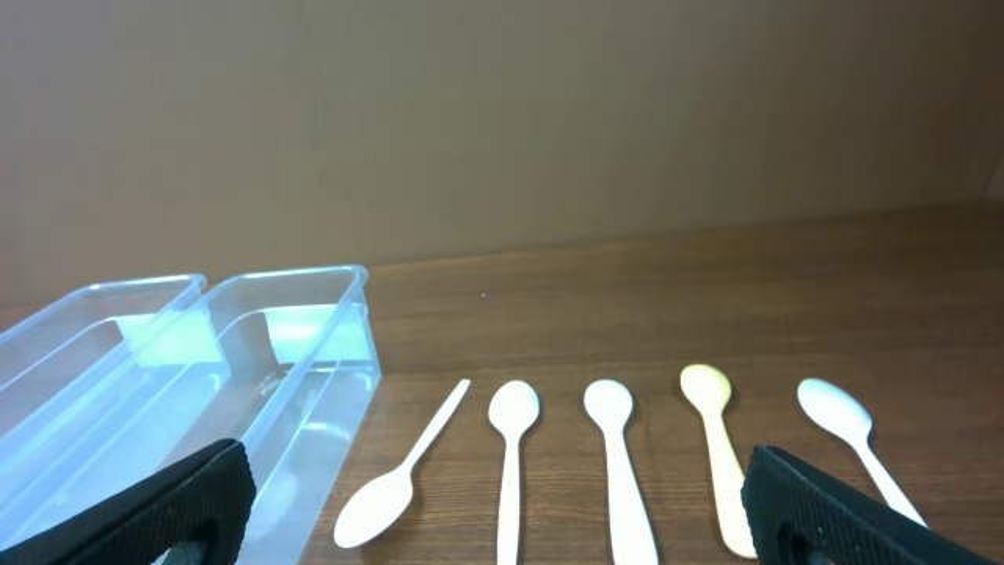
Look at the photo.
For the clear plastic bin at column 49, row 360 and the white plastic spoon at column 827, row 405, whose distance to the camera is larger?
the clear plastic bin
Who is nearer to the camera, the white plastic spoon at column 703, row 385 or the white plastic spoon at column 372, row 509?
the white plastic spoon at column 372, row 509
